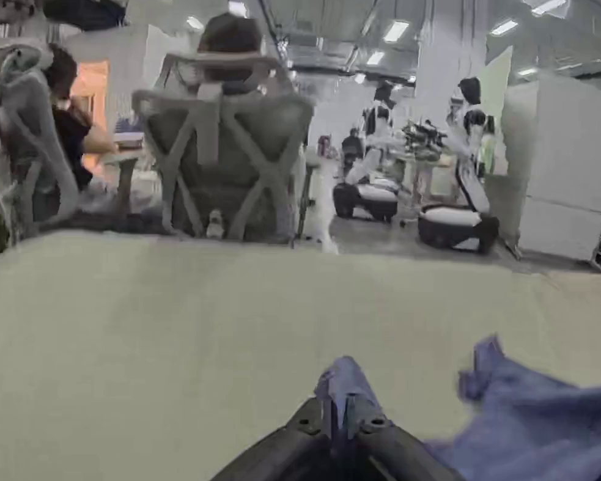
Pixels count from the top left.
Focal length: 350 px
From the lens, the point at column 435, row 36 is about 493 cm away.
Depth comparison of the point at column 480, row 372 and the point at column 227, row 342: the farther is the point at column 227, row 342.
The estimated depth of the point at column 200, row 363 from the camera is 45 cm.
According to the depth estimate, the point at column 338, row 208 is 369 cm from the camera.
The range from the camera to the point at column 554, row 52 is 530 cm.
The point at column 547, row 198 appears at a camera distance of 262 cm.
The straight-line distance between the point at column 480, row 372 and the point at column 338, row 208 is 330 cm.
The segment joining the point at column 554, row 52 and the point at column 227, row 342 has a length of 830 cm.
